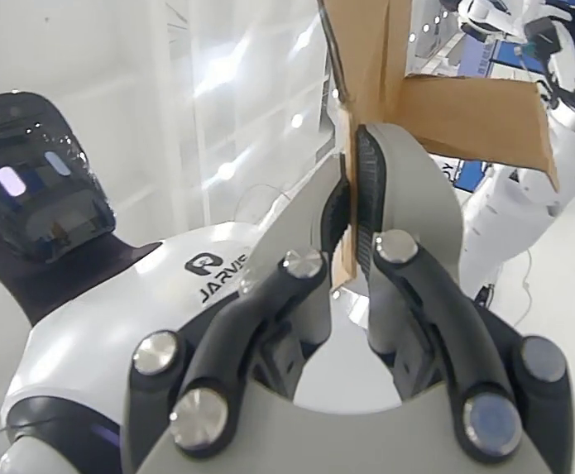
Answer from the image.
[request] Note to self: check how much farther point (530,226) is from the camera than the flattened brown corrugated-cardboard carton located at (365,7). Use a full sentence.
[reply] Along the optical axis, point (530,226) is offset behind the flattened brown corrugated-cardboard carton located at (365,7) by 0.440 meters.
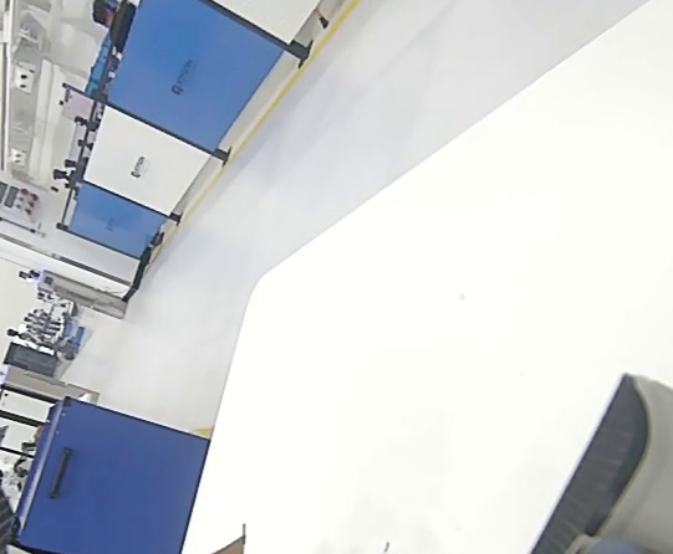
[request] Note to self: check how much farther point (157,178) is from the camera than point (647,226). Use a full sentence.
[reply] Along the optical axis, point (157,178) is offset behind point (647,226) by 5.118 meters.
